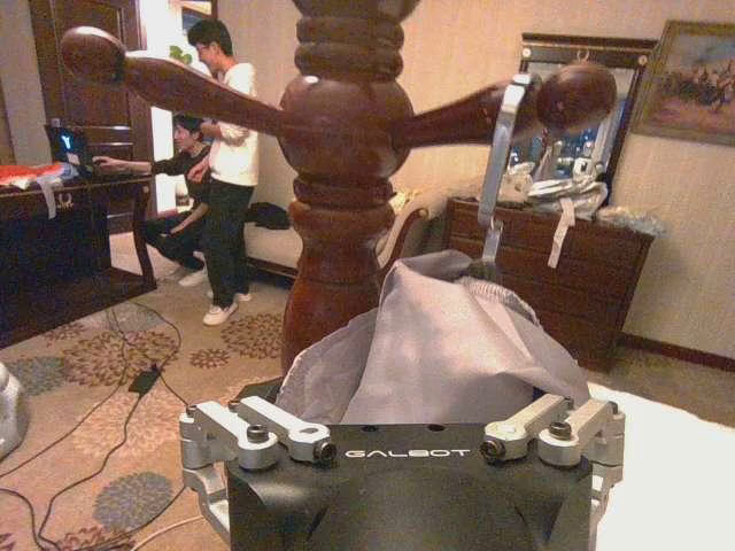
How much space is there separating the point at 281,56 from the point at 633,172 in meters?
2.688

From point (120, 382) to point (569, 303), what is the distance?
100.18 inches

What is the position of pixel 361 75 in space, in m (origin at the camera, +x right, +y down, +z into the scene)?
(-0.005, -0.121, 0.263)

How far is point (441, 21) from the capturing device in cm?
302.7

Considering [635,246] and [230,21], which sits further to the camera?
[230,21]

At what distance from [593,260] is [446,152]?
4.084 ft

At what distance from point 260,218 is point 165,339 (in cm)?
140.4

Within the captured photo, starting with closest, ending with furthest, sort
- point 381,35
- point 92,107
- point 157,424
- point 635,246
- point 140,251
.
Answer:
point 381,35 → point 157,424 → point 635,246 → point 140,251 → point 92,107

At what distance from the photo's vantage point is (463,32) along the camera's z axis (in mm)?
3003

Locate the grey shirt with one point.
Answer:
(443, 350)

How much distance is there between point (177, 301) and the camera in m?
3.085

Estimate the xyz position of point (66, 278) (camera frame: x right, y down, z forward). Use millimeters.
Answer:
(-2056, -21, 3035)

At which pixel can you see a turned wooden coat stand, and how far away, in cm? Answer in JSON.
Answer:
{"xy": [346, 172], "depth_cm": 27.4}

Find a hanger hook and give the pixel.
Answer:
[495, 172]

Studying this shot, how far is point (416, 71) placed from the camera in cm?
318.4

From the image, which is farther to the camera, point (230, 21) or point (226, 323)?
point (230, 21)

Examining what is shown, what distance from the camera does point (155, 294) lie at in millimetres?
3142

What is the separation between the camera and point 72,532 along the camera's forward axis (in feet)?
4.748

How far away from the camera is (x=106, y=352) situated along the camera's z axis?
240.7 cm

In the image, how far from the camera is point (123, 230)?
4.233 metres
